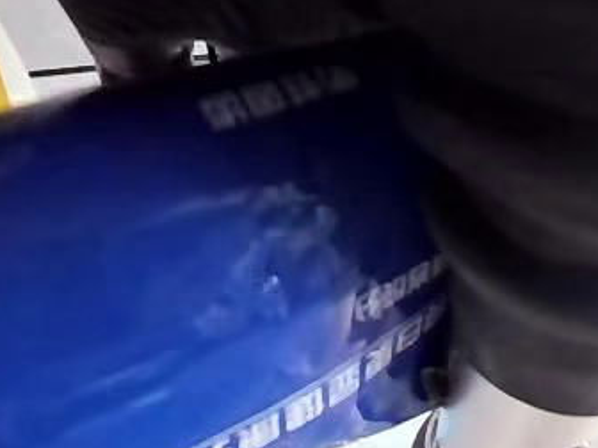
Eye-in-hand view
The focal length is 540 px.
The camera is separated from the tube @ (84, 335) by 6.3 centimetres.
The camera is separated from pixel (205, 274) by 6.7 centimetres.
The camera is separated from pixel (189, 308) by 6.7 centimetres.
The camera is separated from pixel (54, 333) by 6.2 centimetres.
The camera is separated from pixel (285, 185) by 6.9 centimetres.
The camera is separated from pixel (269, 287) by 7.0 centimetres.
